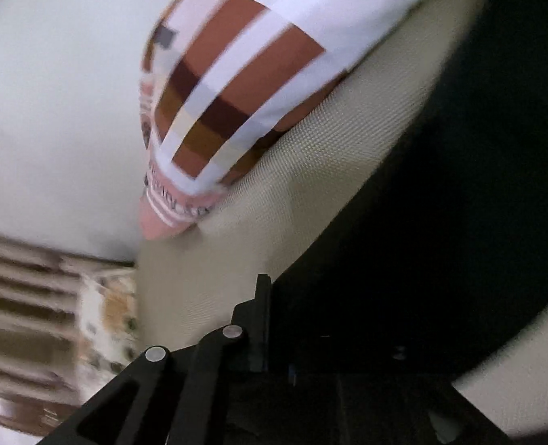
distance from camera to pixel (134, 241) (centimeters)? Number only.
86.6
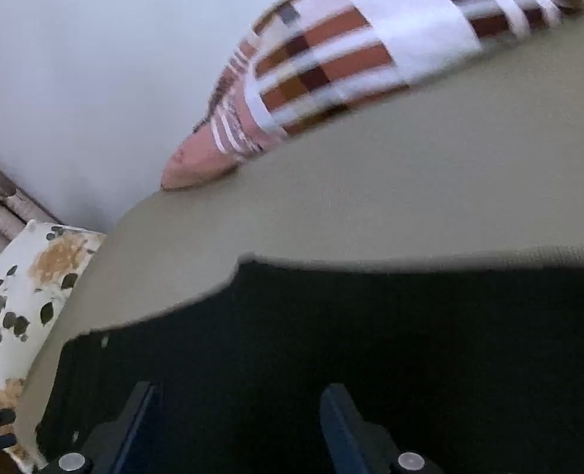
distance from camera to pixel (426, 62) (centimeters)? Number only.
36.0
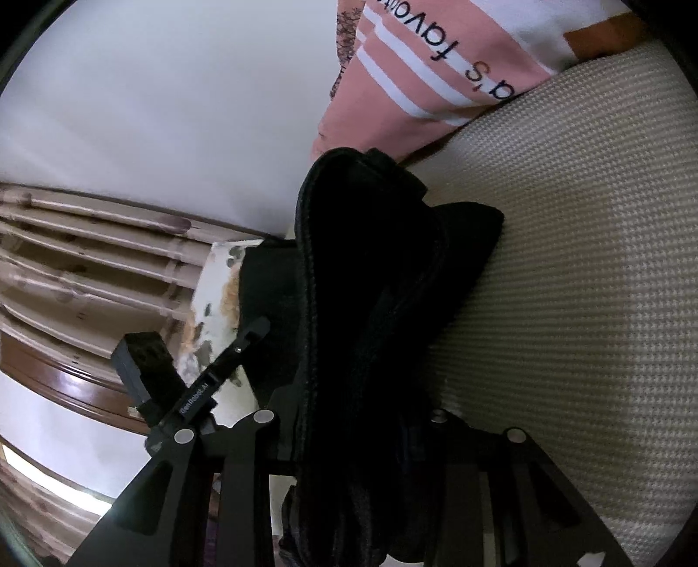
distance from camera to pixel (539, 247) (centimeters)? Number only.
9.8
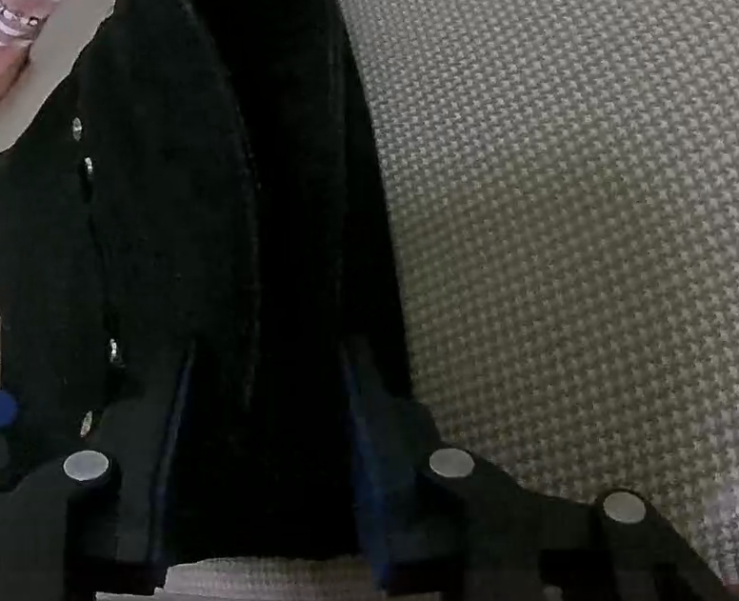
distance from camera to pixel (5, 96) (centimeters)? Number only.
54.3
